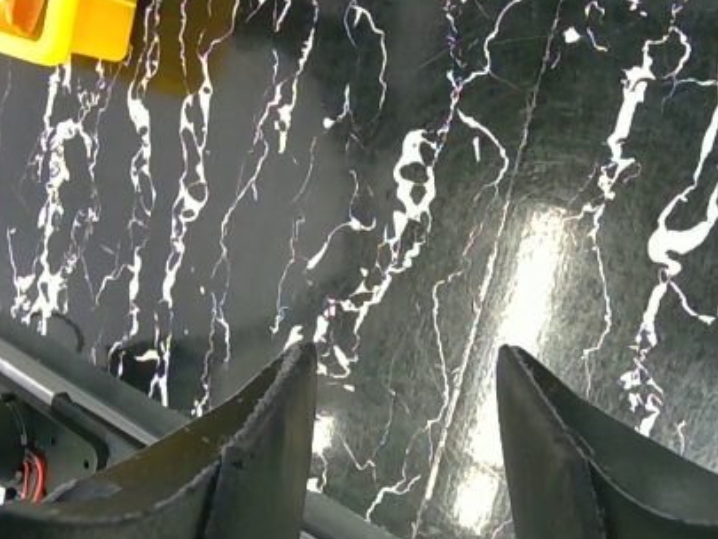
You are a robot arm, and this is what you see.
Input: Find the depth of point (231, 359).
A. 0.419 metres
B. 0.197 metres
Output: A.
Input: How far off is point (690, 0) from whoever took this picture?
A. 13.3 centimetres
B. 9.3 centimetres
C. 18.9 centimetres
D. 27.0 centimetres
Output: D.
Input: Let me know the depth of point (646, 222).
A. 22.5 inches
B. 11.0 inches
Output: B.
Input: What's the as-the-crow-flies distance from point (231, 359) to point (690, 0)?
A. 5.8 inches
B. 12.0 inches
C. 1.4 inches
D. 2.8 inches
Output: B.
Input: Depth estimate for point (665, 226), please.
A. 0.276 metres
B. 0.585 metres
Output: A.
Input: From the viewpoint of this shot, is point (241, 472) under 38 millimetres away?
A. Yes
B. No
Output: B.
